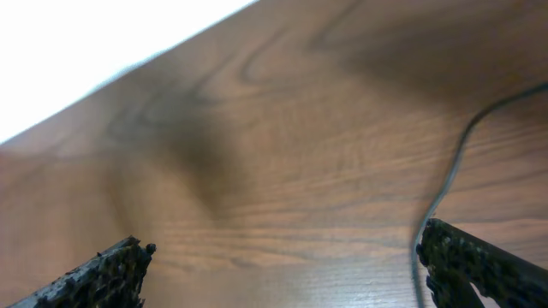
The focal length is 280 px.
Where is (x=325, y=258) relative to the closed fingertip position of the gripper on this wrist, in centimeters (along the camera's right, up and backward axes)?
(5.8, -7.8, -19.9)

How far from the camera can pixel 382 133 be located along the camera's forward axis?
0.943 ft

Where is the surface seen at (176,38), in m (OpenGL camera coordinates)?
(-0.150, 0.181, -0.440)

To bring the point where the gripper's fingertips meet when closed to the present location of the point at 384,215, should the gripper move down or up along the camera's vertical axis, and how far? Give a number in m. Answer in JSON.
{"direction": "down", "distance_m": 0.027}

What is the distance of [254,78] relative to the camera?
37.1cm

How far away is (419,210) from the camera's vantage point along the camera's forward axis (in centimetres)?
26.2

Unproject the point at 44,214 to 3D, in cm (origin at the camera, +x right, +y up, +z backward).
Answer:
(-45.8, -12.5, -55.6)

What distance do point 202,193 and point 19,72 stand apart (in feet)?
1.270

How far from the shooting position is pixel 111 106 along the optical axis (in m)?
0.506

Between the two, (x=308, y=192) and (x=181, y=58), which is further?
(x=181, y=58)

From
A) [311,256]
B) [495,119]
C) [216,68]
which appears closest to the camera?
[495,119]

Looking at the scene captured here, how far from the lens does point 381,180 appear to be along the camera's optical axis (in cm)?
28.1

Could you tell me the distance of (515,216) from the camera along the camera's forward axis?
0.229 metres

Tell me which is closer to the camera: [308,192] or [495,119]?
[495,119]

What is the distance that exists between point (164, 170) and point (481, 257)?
1.351 feet

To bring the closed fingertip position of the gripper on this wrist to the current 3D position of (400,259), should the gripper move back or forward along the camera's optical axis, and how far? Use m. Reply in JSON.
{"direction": "forward", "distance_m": 0.167}

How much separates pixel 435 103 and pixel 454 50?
2.17 inches

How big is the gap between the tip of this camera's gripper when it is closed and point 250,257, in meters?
0.257

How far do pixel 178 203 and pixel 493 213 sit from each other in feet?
1.191

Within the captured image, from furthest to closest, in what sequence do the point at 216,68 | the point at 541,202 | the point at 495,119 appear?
the point at 216,68 → the point at 495,119 → the point at 541,202

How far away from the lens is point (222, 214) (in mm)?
361

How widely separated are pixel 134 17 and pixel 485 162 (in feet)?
1.485

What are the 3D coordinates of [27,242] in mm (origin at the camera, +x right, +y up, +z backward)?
(-503, -185, -568)

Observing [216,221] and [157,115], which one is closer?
[216,221]

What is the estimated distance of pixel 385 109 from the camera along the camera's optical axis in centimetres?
28.9

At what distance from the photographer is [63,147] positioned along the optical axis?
1.838ft

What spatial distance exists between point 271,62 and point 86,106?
1.351 ft
